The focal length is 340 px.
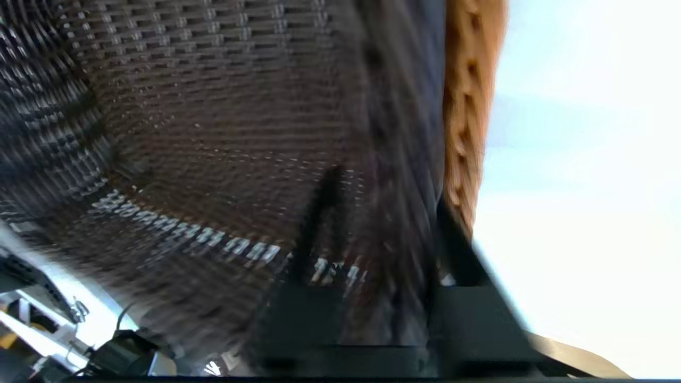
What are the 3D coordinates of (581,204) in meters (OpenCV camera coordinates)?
(0.179, 0.009, 0.255)

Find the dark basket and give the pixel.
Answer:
(213, 133)

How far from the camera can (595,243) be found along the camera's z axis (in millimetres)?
263

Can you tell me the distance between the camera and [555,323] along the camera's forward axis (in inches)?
12.17

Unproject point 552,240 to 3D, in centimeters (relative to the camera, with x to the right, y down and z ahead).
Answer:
(17.2, 3.9, 27.9)

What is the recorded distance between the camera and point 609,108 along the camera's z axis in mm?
216

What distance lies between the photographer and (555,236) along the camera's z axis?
0.905ft

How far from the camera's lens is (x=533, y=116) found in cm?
23.5

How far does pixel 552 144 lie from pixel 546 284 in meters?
0.130

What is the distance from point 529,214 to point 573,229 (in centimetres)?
3.3

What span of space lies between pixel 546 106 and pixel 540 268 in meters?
0.144

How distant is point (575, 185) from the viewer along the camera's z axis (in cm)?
25.0

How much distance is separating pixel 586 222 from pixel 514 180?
61mm

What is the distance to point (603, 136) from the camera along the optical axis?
0.226 metres

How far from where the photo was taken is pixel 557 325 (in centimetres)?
30.9
